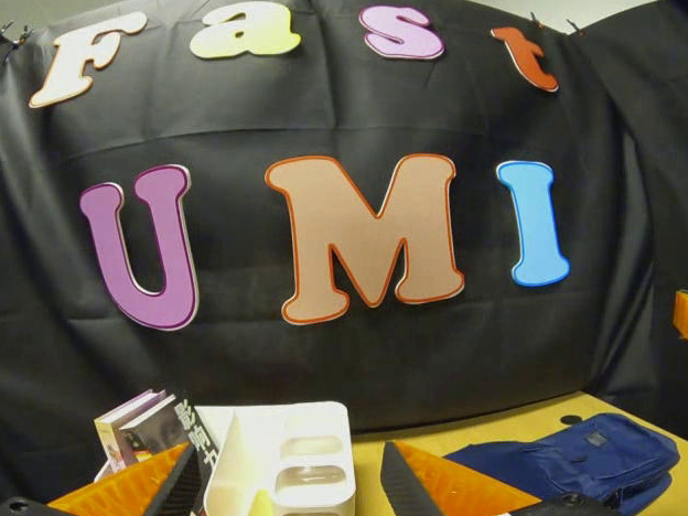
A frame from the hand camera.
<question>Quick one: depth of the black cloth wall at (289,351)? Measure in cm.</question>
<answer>62.0 centimetres</answer>
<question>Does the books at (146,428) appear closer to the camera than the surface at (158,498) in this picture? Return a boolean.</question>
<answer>false</answer>
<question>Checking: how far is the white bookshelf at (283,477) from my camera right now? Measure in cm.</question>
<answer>36.3 centimetres</answer>
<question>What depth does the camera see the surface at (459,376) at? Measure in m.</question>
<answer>0.676 metres</answer>
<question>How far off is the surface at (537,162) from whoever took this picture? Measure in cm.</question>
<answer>69.1 centimetres</answer>
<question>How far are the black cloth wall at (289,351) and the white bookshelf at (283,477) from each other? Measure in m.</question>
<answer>0.287 metres</answer>
